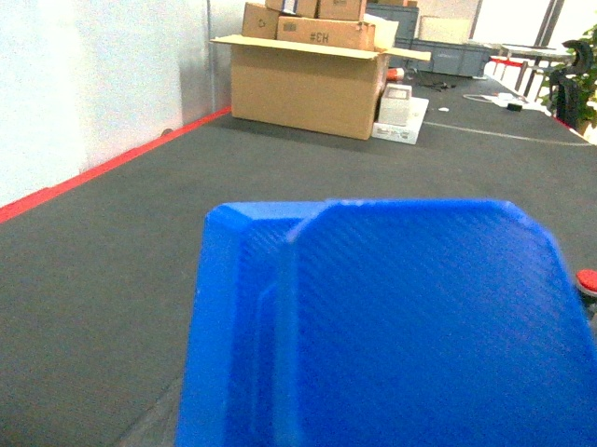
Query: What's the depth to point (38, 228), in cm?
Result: 62.2 cm
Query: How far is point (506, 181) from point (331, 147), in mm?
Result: 478 mm
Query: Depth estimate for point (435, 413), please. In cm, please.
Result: 6.3 cm
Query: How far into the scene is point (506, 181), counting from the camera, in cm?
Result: 99.0 cm
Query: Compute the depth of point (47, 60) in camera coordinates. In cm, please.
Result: 70.9 cm
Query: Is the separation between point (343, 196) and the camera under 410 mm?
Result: no
